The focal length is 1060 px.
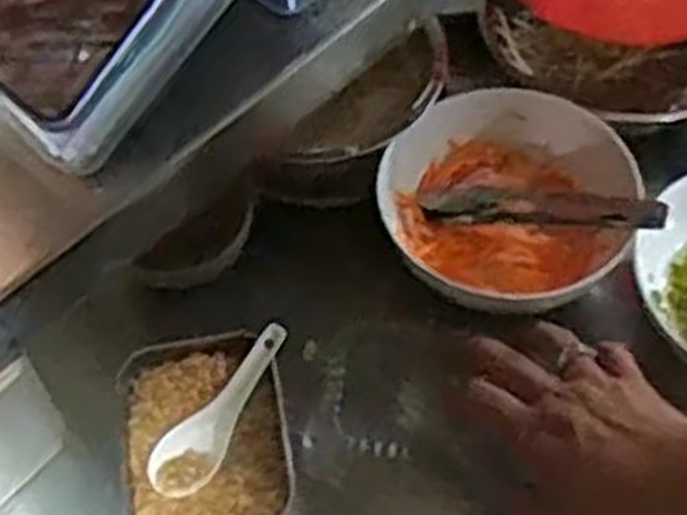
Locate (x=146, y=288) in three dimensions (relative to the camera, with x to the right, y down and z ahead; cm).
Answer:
(-14.2, 2.2, 76.8)

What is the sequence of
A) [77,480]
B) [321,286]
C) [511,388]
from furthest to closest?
[321,286] → [77,480] → [511,388]

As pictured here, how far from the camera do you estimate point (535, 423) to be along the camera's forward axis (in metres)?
0.625

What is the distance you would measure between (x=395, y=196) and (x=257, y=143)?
0.109 m

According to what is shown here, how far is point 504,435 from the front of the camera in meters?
0.644

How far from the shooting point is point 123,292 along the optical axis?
764 millimetres

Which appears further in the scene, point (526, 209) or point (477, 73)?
point (477, 73)

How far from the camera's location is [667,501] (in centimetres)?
55.2

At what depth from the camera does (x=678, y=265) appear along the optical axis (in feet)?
2.494

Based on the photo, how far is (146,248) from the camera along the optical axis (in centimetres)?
76.7

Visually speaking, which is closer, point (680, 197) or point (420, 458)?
point (420, 458)

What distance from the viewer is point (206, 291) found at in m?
0.782

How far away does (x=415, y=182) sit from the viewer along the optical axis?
2.604ft

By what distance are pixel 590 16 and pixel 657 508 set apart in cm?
36.0

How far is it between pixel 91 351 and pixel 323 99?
0.251 m

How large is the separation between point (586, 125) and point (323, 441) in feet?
0.967

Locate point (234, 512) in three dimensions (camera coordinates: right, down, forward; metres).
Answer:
(-0.067, 0.157, 0.662)

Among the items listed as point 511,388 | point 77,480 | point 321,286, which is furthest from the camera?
point 321,286

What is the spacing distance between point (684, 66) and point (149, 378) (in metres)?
0.478

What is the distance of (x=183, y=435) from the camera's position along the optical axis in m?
0.690

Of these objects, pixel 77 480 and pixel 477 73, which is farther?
pixel 477 73

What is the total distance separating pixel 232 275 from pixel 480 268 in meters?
0.181

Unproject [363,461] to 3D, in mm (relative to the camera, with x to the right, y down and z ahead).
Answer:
(13, 131, 685)
